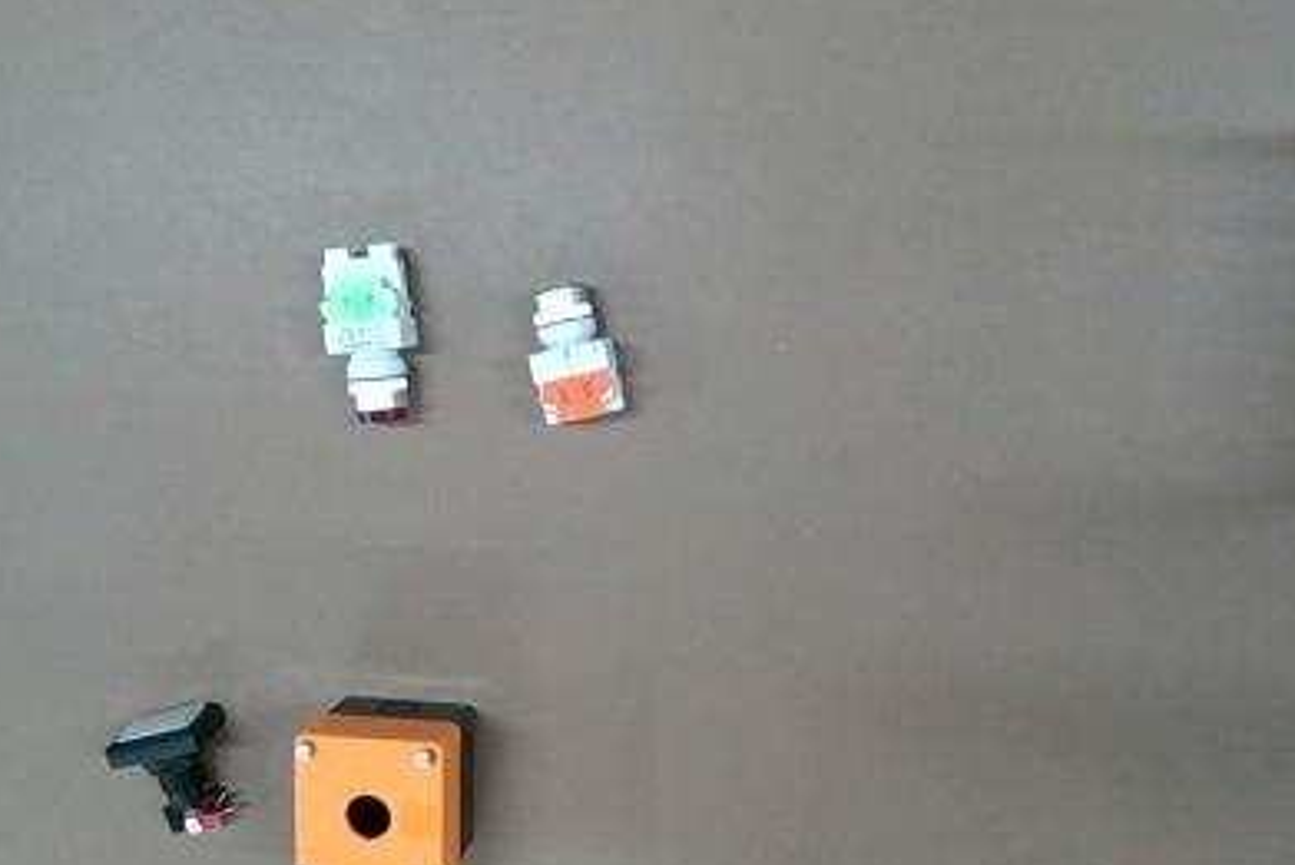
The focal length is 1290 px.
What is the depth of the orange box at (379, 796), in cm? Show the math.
Actual size ≈ 8.4 cm
Edges: (298, 794), (473, 799)
Apparent size = √((473 - 298)² + (799 - 794)²) = 175 px
Depth = focal length · actual size / apparent size = 1290 · 8.4 / 175 = 61.9 cm
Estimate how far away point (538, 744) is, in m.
0.656
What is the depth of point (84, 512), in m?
0.654
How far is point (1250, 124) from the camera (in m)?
0.583
